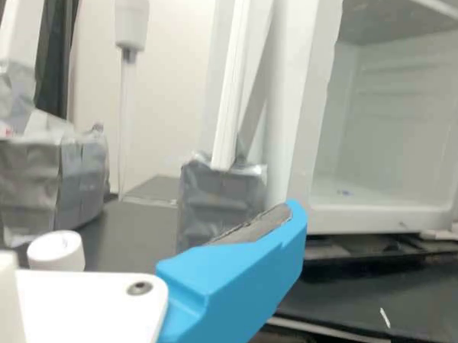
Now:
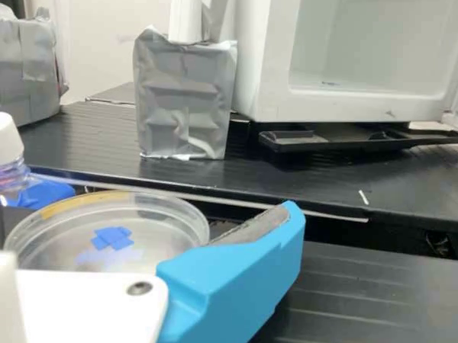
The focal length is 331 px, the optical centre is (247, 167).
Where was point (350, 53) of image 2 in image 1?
[360, 160]
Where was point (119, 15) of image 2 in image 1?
[151, 113]
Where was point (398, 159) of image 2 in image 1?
[414, 272]
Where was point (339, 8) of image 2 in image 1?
[348, 120]
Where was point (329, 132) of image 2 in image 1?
[346, 240]
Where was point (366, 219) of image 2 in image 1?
[389, 342]
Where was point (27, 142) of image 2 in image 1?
hidden
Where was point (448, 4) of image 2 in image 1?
[447, 128]
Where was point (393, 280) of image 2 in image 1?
out of view
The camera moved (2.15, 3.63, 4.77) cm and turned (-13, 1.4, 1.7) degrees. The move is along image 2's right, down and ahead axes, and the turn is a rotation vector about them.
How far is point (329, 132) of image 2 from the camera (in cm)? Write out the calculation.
Same point in image 1: (346, 240)
Lens distortion: small
Corrected for the turn = (346, 240) rotated by (13, -1.4, -1.7) degrees = (336, 161)
Parallax in y = 161 − 132 = 29 px
Pixels from centre = 161 − 167 = -6 px
Depth = (focal length × move down − pixels from centre × move ahead) / parallax = (331 × 3.63 − (-6) × 4.77) / 29 = (1201.53 − (-28.62)) / 29 = 1230.15 / 29 = 42.4 cm
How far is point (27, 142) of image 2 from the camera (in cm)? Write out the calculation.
Same point in image 1: hidden, so can't triangulate
Depth by eye ≈ 34.9 cm
